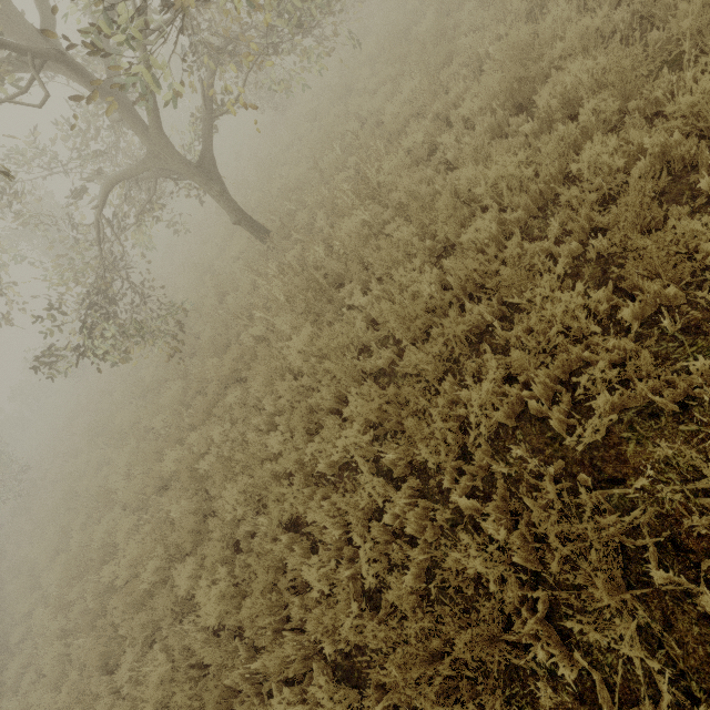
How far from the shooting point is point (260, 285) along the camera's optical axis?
327 inches

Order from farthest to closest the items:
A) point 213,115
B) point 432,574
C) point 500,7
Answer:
point 213,115, point 500,7, point 432,574

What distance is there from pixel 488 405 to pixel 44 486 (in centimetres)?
2184

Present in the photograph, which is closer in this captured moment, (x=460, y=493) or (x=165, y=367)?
(x=460, y=493)

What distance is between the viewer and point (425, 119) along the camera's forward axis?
675cm

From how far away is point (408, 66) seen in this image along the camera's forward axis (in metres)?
8.18

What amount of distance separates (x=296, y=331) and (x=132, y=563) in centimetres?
524

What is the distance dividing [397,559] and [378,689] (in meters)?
1.08

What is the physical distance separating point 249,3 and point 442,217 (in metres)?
3.24

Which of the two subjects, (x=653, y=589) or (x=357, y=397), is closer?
(x=653, y=589)

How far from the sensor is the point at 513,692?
2754 mm

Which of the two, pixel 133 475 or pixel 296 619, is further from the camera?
pixel 133 475

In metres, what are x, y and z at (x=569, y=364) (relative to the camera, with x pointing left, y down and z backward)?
(-2.03, 0.09, -3.36)

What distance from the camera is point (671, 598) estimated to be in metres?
2.41

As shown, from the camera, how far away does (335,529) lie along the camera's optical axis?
14.0 feet

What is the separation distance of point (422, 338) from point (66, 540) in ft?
42.7

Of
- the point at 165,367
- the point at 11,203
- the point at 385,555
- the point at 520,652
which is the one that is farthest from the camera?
the point at 165,367

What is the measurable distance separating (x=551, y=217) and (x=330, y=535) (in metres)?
4.59

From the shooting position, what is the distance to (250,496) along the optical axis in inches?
228

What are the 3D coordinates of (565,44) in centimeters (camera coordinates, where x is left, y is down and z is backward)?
(-270, -399, -456)

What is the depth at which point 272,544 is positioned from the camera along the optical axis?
189 inches

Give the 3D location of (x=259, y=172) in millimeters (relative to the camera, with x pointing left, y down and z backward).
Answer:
(3449, -6558, -12758)

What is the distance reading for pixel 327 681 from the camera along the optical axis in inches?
146
